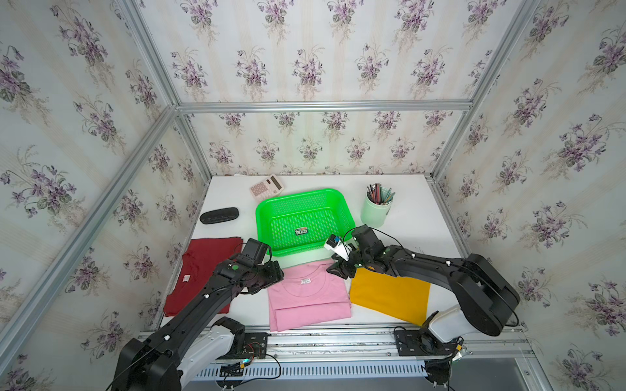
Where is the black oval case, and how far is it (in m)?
(220, 214), 1.037 m
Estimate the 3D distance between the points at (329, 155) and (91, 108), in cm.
87.0
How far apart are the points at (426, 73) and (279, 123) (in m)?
0.618
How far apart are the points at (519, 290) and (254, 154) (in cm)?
117.3
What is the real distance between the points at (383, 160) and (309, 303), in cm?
77.3
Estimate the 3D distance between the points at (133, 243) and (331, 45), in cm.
94.1
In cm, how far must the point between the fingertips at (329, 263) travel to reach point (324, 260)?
7.0
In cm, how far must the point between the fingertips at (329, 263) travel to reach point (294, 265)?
14.4
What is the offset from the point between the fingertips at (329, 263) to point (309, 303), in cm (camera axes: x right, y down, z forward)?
-7.0, 12.5, -3.8
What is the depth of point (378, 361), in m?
0.729
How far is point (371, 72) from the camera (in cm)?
90.0
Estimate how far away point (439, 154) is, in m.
1.181
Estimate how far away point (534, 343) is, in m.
0.738
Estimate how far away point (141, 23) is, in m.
0.744
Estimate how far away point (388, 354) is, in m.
0.737
